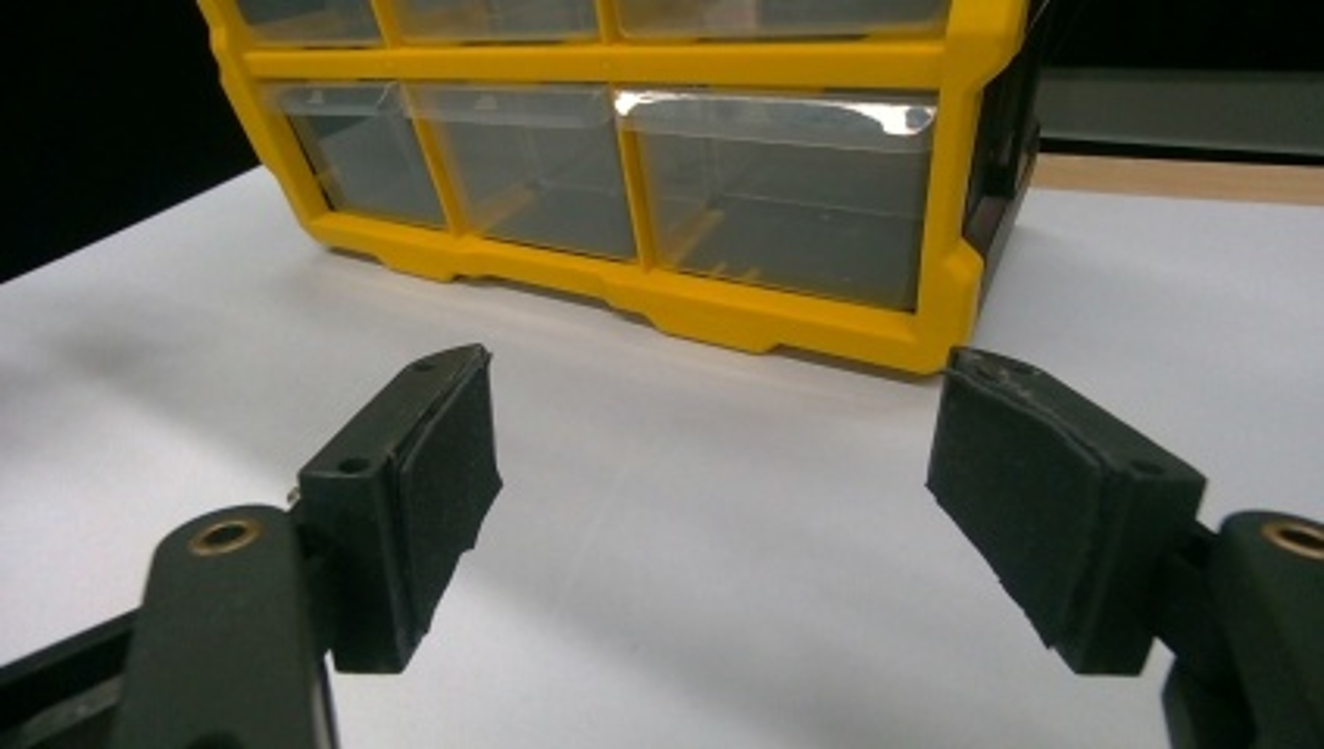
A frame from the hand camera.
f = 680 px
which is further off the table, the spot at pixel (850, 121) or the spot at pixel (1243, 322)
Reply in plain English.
It's the spot at pixel (850, 121).
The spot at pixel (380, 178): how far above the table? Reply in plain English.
It's 2.0 inches up.
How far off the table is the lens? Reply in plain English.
The camera is at 6.9 inches.
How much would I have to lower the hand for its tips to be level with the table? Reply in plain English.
The tips are 3.9 inches up.
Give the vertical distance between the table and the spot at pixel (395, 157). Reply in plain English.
It's 2.5 inches up.
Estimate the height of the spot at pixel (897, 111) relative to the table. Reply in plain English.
It's 4.0 inches up.
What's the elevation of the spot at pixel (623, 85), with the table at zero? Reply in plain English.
It's 4.2 inches up.
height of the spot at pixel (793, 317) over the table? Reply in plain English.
Its height is 0.9 inches.
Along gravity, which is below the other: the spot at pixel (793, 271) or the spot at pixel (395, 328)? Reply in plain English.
The spot at pixel (395, 328) is lower.
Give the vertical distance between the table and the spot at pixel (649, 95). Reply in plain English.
Its height is 4.1 inches.
